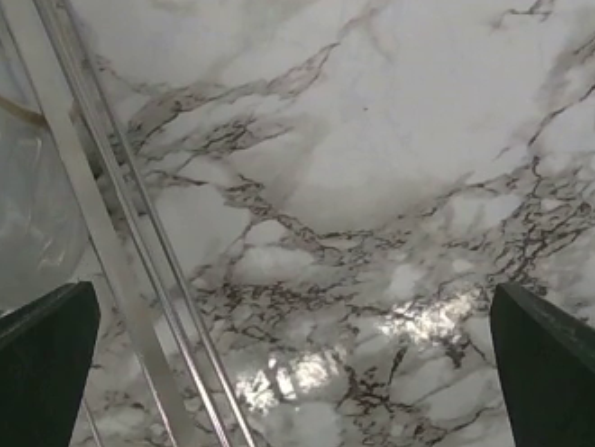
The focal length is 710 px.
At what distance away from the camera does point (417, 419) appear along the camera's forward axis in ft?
0.890

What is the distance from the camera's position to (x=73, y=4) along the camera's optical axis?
0.340m

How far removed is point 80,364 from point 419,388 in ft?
0.532

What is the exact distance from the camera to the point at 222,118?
311mm

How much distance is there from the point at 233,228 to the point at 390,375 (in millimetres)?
90

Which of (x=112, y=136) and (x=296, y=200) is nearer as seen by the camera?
(x=296, y=200)

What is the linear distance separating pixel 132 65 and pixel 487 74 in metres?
0.160

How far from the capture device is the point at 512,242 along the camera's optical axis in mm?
271

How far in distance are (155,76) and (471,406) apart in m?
0.197

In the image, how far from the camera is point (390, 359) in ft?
0.910

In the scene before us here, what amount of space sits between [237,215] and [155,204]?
0.038m

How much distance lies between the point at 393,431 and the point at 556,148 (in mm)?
127

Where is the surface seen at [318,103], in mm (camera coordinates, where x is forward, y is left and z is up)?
(300, -9, 51)

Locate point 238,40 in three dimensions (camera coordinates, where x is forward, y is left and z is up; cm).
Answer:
(31.4, 2.6, 8.2)

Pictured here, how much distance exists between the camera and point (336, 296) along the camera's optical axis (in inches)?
11.28

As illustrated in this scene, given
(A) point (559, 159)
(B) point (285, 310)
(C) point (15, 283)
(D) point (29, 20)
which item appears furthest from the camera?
(B) point (285, 310)

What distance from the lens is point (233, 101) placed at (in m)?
0.311

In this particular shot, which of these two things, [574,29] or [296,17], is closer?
[574,29]

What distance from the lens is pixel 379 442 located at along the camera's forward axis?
0.274m

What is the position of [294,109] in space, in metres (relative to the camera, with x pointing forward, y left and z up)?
(0.303, 0.001, 0.049)

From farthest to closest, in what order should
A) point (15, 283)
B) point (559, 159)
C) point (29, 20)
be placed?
point (559, 159) → point (29, 20) → point (15, 283)

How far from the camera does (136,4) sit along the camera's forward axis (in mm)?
331

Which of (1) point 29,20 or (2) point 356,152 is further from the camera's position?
(2) point 356,152
